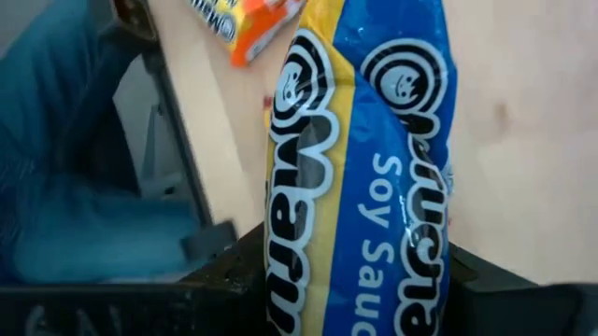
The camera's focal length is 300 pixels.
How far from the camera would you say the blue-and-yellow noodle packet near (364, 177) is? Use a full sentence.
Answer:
From the viewpoint of this photo, the blue-and-yellow noodle packet near (364, 177) is 59 mm away.
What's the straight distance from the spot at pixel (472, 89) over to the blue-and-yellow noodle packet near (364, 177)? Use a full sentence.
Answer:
The Euclidean distance from the spot at pixel (472, 89) to the blue-and-yellow noodle packet near (364, 177) measures 217 mm.
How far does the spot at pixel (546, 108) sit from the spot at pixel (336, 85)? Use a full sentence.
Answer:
A string stretched from the spot at pixel (336, 85) to the spot at pixel (546, 108) would measure 231 mm.
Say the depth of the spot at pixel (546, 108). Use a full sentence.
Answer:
From the viewpoint of this photo, the spot at pixel (546, 108) is 216 mm away.
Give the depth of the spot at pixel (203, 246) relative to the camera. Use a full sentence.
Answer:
From the viewpoint of this photo, the spot at pixel (203, 246) is 280 mm away.
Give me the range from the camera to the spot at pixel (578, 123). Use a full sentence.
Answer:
The spot at pixel (578, 123) appears at a camera distance of 211 mm.
